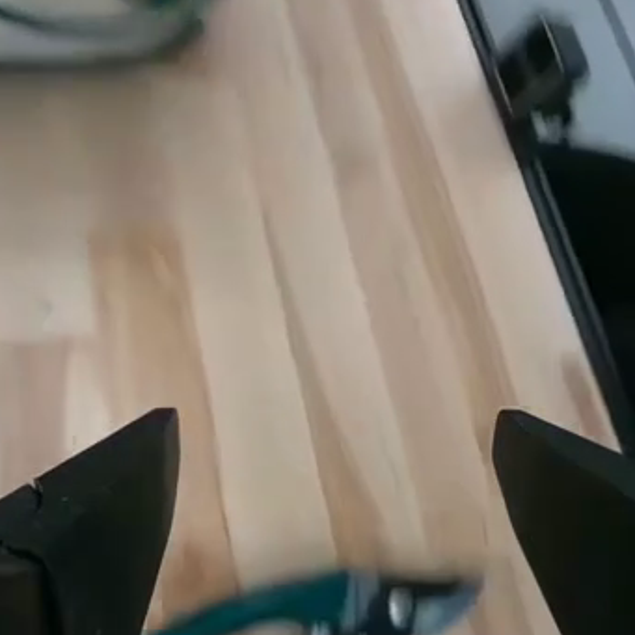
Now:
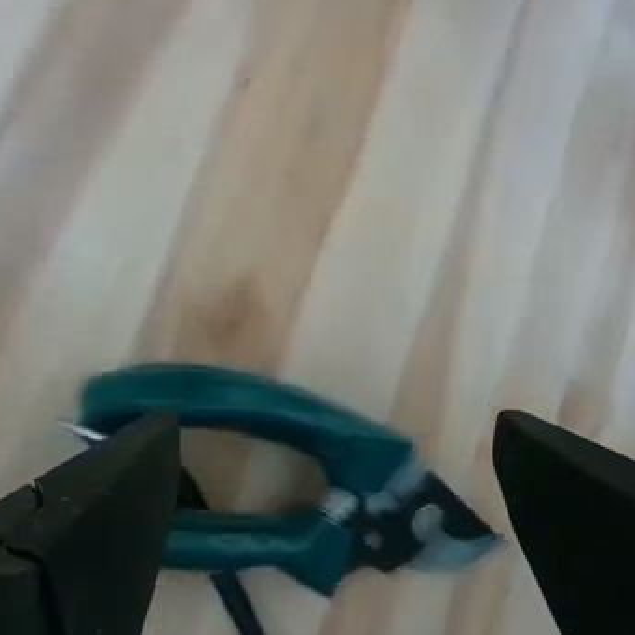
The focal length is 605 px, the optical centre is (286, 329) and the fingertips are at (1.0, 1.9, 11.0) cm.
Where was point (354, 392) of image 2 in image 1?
[299, 557]
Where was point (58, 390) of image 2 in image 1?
out of view
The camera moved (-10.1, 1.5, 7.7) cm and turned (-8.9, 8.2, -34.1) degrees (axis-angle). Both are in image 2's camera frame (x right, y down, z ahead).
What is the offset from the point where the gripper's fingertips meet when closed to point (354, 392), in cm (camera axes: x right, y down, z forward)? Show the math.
In image 1: (299, 557)
Lens distortion: small
Without the rotation = (299, 557) rotated by (8.9, -8.2, 34.1) degrees = (117, 408)
Shift in x = 117 - 354 = -237 px
Pixels from centre = 117 - 286 = -169 px
Depth = (focal length × move right - pixels from centre × move ahead) / shift = (605 × (-10.1) - (-169) × 7.7) / (-237) = (-6110.5 - (-1301.3)) / (-237) = -4809.2 / (-237) = 20.3 cm
Right of the camera = (x - centre x) × depth / focal length = (354 - 286) × 20.3 / 605 = 2.3 cm
Down from the camera = (y - centre y) × depth / focal length = (392 - 329) × 20.3 / 605 = 2.1 cm
Offset = (right, down, depth) - fingertips = (2.3, 2.1, 20.3) - (1.0, 1.9, 11.0) = (1.3, 0.2, 9.3) cm
Would the fingertips close on that exact spot? no
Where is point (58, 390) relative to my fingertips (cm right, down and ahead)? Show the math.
In image 1: out of view, so can't triangulate
Depth ≈ 15.1 cm
Right of the camera = (x - centre x) × depth / focal length = (58 - 286) × 15.1 / 605 = -5.7 cm
Down from the camera = (y - centre y) × depth / focal length = (390 - 329) × 15.1 / 605 = 1.5 cm
Offset = (right, down, depth) - fingertips = (-5.7, 1.5, 15.1) - (1.0, 1.9, 11.0) = (-6.7, -0.4, 4.1) cm
Would the fingertips close on that exact spot? no
